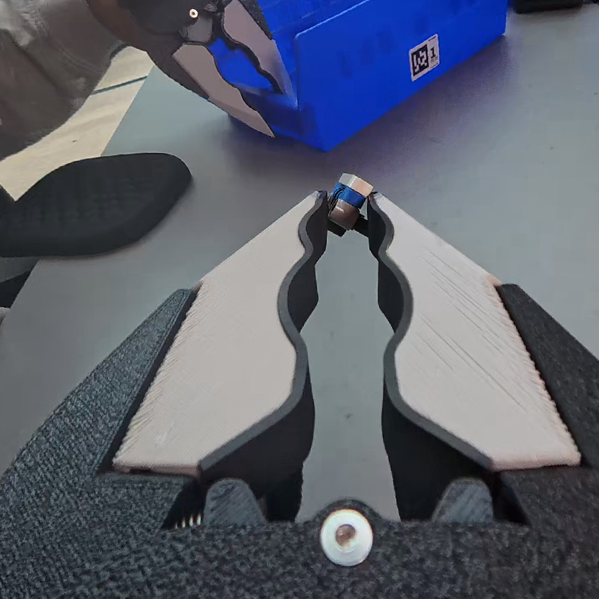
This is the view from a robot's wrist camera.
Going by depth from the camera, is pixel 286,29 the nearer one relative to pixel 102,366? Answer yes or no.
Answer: No
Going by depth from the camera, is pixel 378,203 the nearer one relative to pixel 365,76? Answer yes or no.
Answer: Yes
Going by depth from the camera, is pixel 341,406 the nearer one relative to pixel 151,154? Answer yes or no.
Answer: Yes
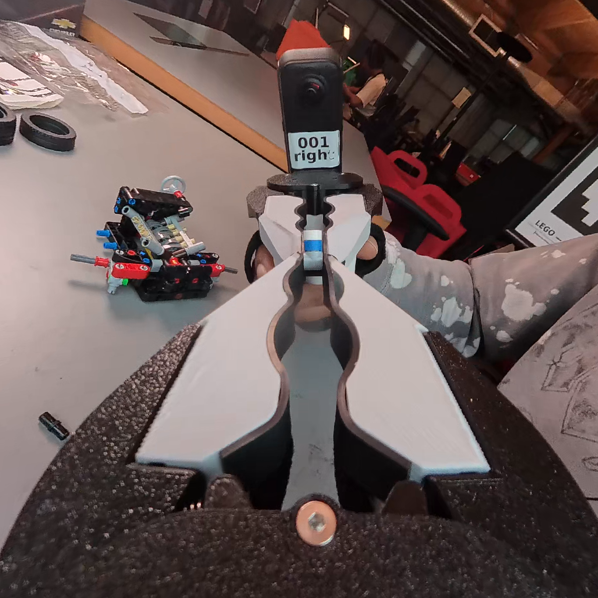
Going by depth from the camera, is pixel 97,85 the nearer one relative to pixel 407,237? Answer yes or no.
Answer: Yes
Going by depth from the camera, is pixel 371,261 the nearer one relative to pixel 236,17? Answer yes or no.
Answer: Yes
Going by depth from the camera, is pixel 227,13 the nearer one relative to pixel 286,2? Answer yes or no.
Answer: Yes
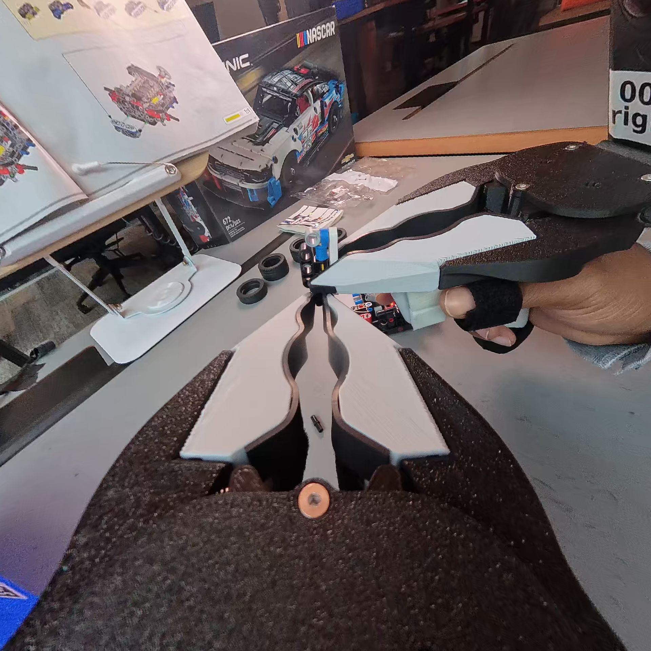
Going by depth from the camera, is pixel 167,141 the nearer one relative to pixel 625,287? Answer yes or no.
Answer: No
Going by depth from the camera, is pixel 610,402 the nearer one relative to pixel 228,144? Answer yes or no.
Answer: Yes
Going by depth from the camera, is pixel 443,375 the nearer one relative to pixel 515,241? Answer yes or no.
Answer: No
